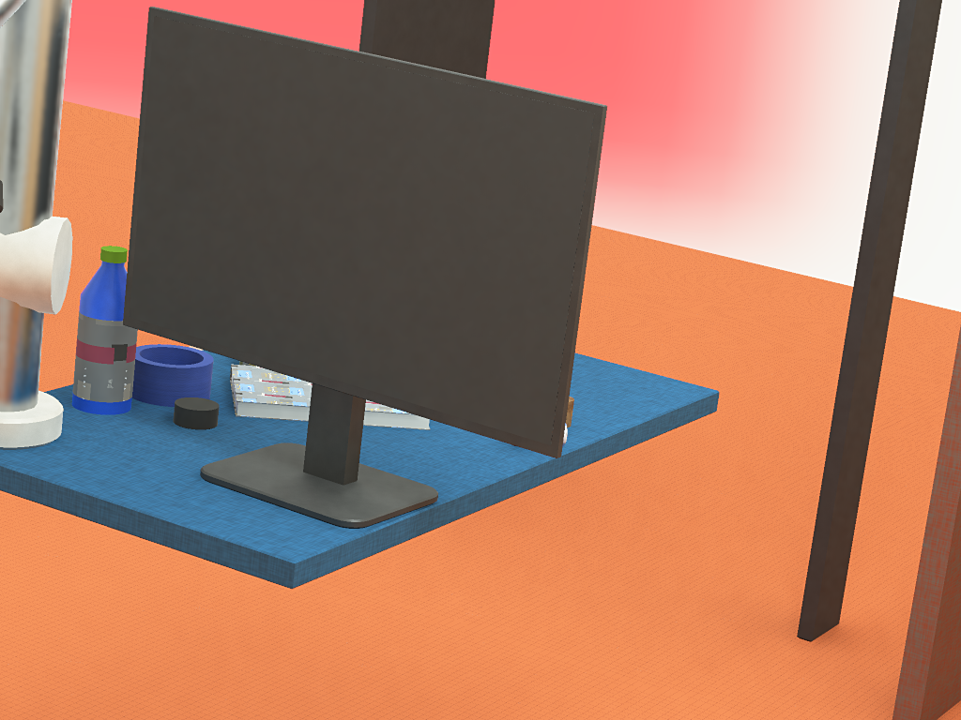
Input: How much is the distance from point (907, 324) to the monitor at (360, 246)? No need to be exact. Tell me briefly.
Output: Roughly 469 cm.
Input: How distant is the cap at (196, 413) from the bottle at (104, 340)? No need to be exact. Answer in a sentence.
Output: I'd say 13 cm.
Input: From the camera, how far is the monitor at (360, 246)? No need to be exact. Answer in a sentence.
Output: The camera is 258 cm from the monitor at (360, 246).
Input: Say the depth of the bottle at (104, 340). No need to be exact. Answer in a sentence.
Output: Its depth is about 281 cm.
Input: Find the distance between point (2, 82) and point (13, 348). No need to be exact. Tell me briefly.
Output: Close to 29 cm.
